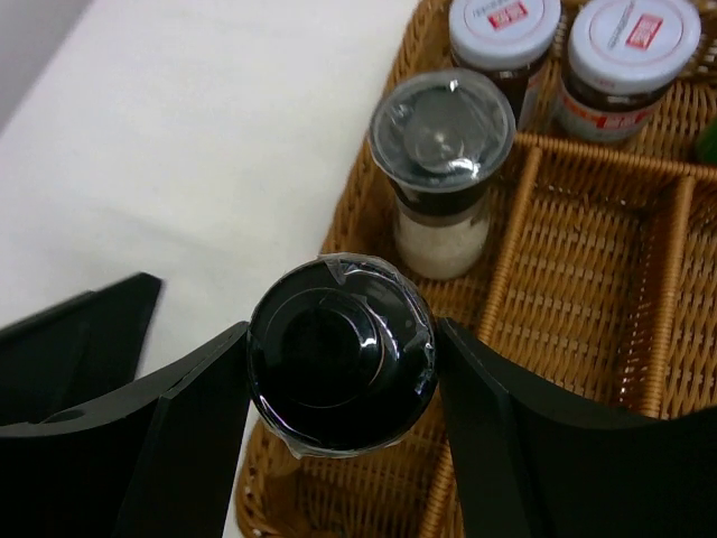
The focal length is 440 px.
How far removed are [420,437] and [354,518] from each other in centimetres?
6.4

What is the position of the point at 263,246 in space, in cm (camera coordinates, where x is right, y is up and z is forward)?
(-7.6, 2.1, 34.7)

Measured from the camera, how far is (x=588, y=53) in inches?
9.13

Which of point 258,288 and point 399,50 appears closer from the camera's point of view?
point 399,50

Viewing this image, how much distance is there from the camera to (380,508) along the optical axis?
26.9 centimetres

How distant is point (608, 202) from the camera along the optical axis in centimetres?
29.1

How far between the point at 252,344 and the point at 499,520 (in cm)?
7.6

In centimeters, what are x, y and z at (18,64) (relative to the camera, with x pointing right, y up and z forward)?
(-37.9, 23.1, 48.3)

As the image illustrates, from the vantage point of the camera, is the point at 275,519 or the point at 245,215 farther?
the point at 245,215

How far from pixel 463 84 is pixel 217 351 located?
15.6 cm

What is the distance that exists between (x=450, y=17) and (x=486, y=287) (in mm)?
167

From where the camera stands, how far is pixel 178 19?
0.447m

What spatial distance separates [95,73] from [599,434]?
1.785 feet

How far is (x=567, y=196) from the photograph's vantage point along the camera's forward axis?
30.1 centimetres

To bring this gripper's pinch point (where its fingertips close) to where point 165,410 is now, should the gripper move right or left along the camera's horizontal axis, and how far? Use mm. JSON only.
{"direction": "left", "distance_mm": 31}

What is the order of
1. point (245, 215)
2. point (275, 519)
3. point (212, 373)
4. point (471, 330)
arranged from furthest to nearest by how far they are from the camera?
point (245, 215) > point (471, 330) > point (275, 519) > point (212, 373)

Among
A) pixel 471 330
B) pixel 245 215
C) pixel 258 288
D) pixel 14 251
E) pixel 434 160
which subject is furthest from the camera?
pixel 14 251

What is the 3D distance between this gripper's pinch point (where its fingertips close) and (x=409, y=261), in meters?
0.148

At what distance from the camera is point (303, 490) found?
0.278 meters

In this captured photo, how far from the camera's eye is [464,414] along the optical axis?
108 millimetres

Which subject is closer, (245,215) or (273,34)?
(245,215)

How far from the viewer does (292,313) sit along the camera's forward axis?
124 millimetres

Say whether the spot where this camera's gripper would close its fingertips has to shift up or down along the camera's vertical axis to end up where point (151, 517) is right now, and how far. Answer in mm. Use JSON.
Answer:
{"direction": "down", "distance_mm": 23}

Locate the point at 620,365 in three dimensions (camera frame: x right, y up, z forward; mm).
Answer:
(157, -56, 263)

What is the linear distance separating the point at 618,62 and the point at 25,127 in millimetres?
521

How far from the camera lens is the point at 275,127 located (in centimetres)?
38.1

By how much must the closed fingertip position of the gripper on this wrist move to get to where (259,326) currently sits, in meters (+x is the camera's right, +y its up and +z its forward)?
(-0.024, 0.004, -0.022)
